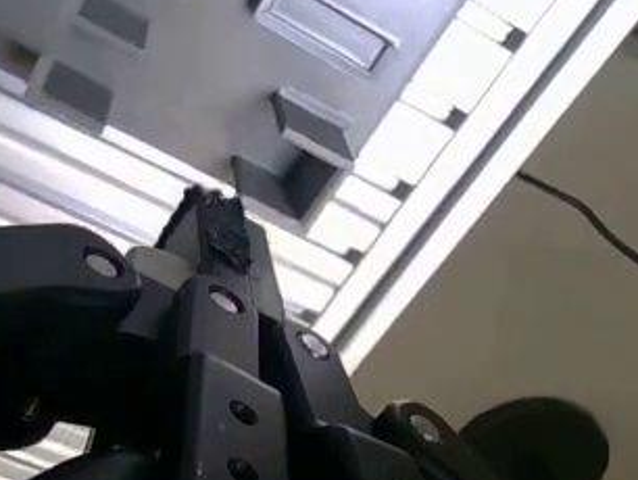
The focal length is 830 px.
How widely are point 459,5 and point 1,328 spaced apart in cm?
28.8

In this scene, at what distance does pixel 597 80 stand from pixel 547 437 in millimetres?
694

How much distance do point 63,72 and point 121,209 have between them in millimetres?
75

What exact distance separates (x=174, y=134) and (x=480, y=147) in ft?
0.46

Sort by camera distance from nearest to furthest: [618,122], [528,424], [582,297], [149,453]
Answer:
[149,453], [618,122], [582,297], [528,424]

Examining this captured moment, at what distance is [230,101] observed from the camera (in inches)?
13.65

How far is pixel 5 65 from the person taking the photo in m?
0.33

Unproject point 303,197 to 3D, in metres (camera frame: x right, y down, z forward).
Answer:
(-0.007, -0.017, 0.345)

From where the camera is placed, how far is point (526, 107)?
1.244ft

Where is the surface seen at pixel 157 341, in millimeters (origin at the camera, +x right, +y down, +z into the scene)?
(-22, 13, 108)

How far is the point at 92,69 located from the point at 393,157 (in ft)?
0.45

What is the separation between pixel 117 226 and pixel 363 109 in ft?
0.40

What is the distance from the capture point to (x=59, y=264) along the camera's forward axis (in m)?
0.10

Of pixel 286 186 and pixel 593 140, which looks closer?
pixel 286 186

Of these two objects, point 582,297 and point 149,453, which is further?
point 582,297

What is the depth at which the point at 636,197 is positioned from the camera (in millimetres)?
1373

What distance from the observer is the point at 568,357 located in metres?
1.53

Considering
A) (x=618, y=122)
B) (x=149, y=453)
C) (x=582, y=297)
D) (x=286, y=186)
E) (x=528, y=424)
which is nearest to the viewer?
(x=149, y=453)

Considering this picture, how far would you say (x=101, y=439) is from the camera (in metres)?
0.10

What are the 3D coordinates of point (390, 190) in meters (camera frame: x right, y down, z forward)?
(0.032, -0.022, 0.392)

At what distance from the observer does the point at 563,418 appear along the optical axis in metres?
1.59

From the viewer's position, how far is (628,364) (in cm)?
156.2

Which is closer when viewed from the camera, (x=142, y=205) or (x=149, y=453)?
(x=149, y=453)
